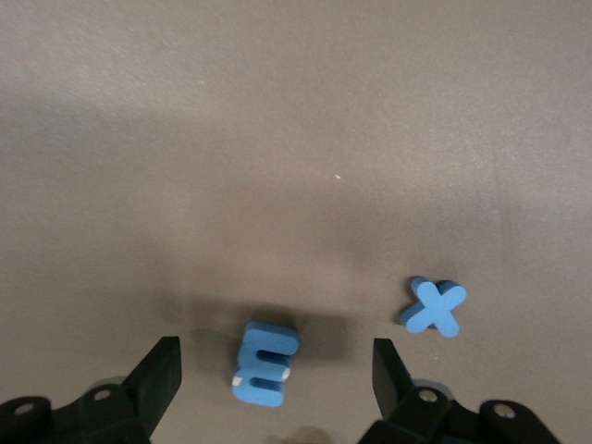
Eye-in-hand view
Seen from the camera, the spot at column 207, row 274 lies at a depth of 0.153 metres.
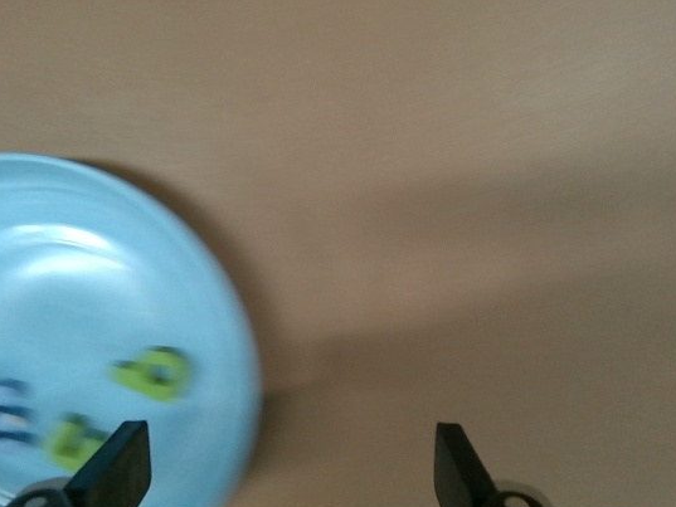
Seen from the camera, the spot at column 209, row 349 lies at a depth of 0.224 metres.
